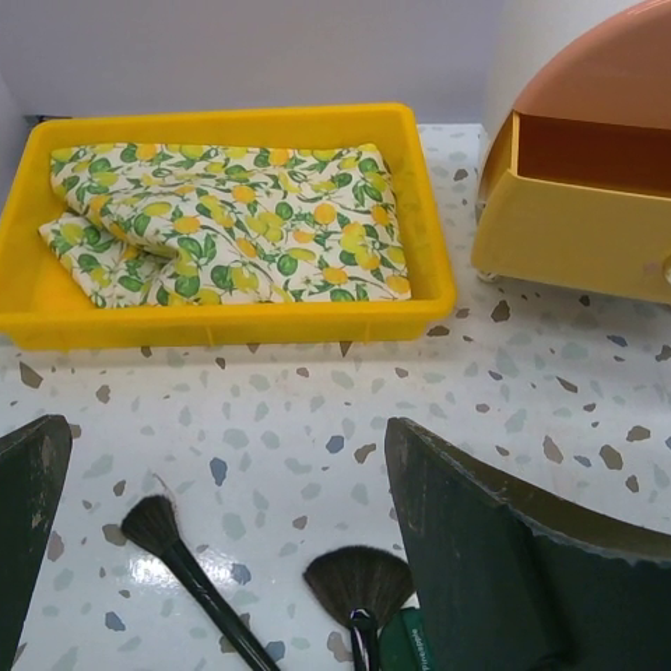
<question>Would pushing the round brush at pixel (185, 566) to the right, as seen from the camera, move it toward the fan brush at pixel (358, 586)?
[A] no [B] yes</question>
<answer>B</answer>
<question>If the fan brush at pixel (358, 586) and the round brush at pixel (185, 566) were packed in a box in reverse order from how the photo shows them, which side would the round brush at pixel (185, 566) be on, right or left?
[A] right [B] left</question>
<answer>A</answer>
